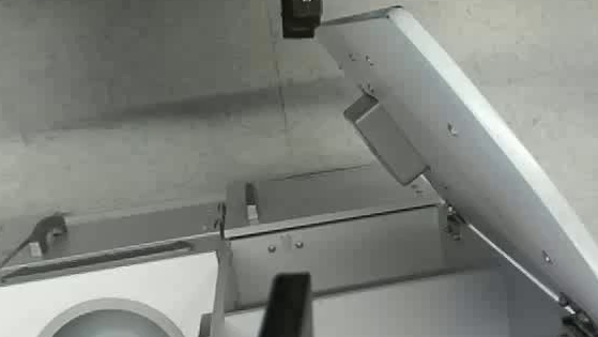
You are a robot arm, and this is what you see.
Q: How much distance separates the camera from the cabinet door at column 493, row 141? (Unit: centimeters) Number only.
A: 40.1
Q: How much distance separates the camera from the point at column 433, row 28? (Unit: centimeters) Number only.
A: 117.4
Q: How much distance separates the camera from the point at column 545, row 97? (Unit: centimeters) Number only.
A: 119.0
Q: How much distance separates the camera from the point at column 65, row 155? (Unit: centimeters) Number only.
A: 117.0
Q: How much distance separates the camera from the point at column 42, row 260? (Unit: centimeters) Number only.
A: 86.6
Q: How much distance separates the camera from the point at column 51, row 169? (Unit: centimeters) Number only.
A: 117.2
